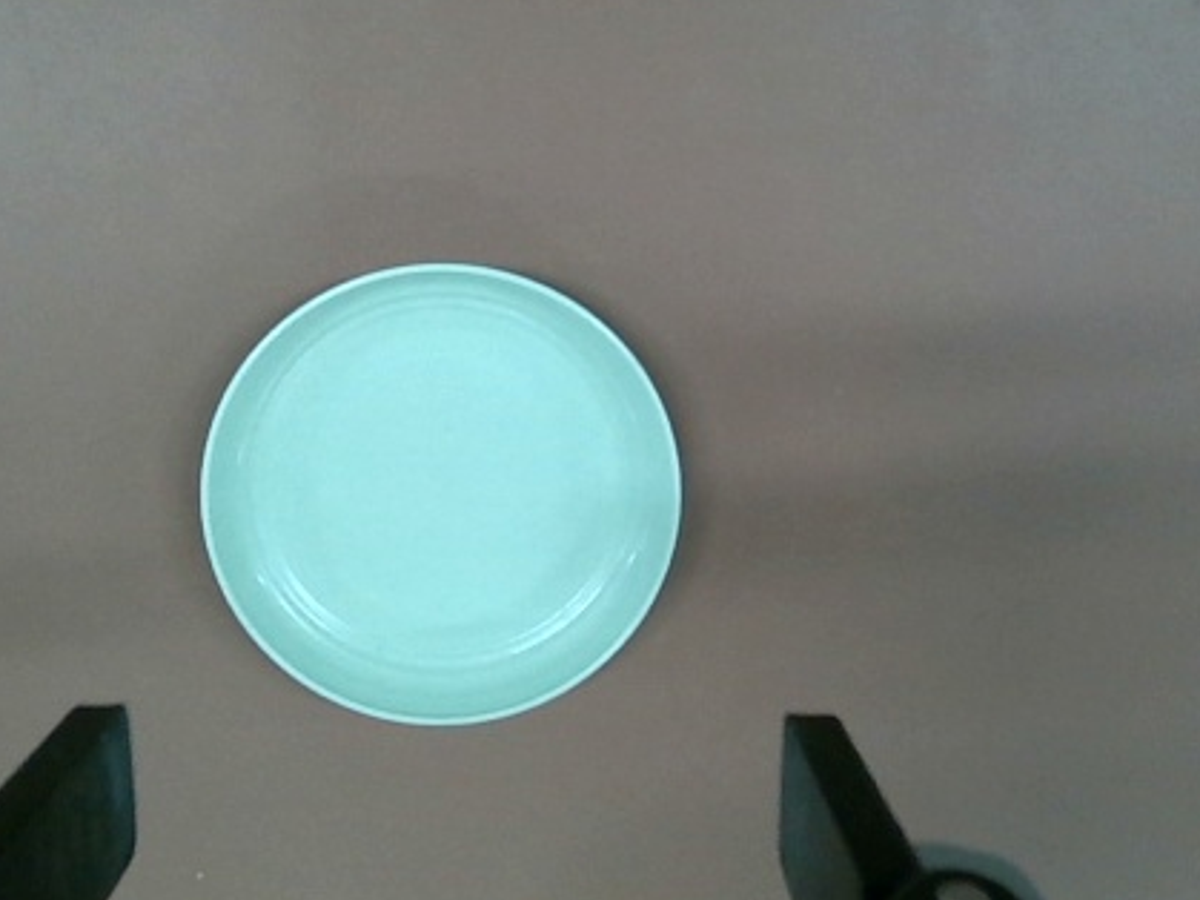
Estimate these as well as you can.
The scene depth at the blue plate seen at (439, 460) is 47.8 cm.
From the image, the width of the blue plate seen at (439, 460) is estimated at 19.7 cm.
